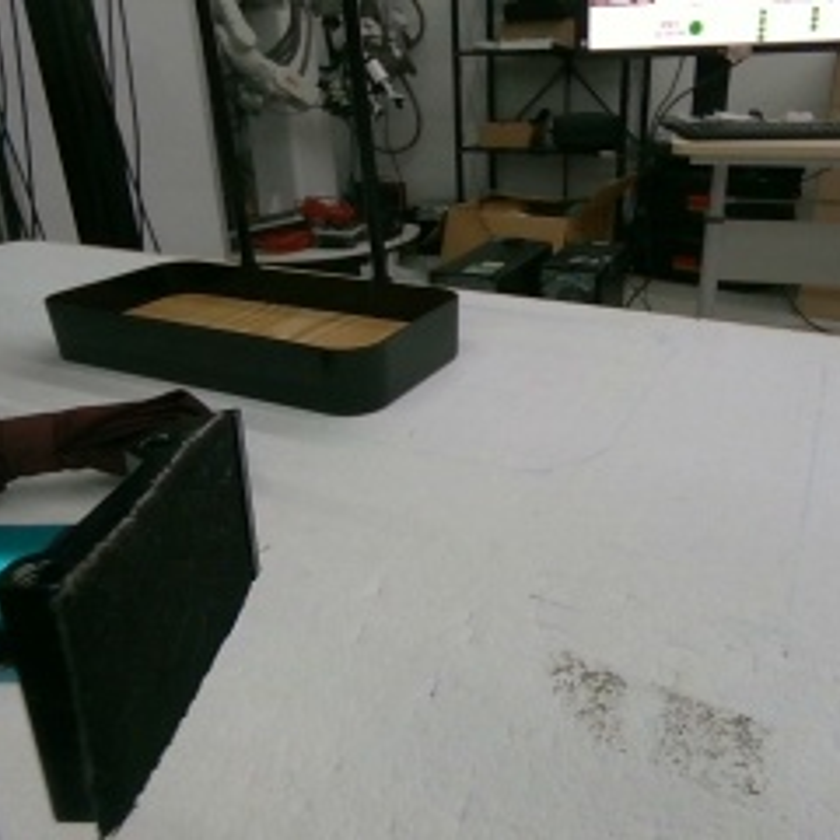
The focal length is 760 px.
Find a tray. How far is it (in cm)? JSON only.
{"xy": [257, 313], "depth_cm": 42.4}
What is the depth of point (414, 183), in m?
3.441
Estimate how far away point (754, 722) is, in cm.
17.1
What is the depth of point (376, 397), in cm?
32.3
